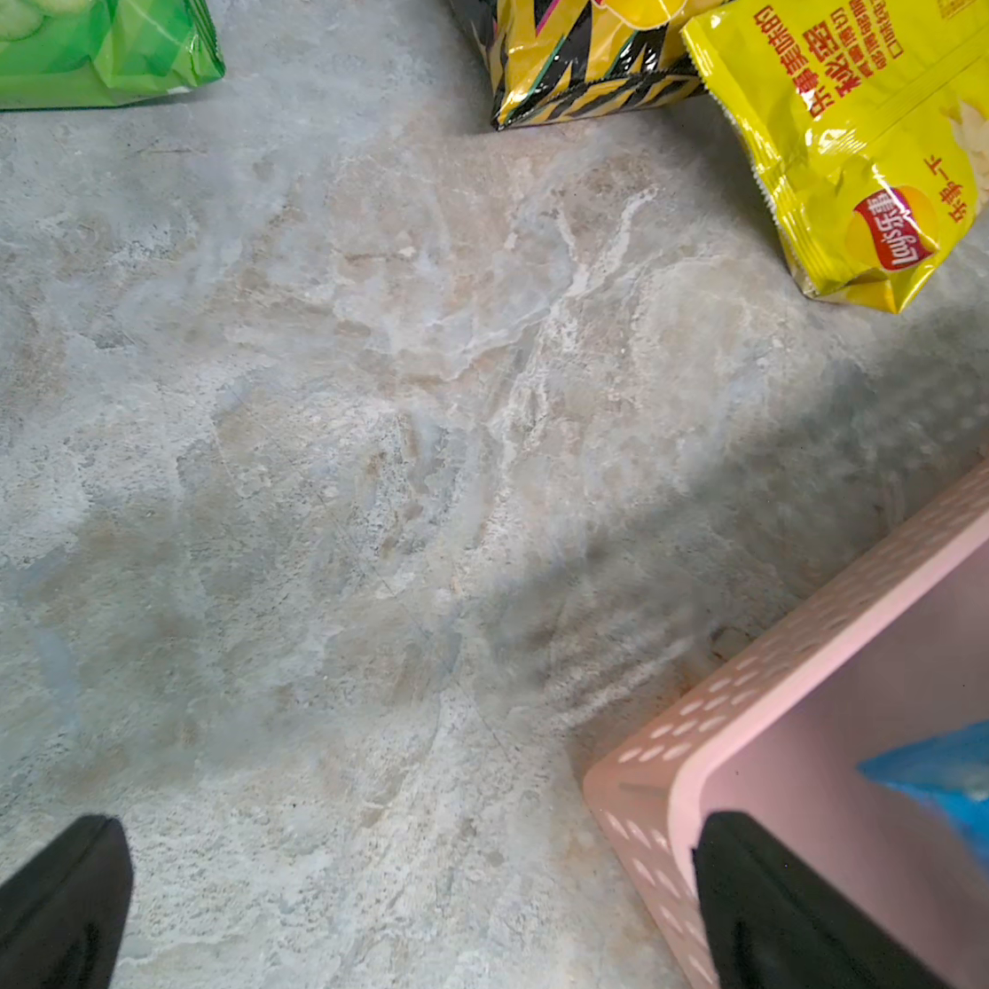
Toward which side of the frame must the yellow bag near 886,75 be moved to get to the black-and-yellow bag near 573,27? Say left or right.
left
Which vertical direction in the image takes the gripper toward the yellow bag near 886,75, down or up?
up
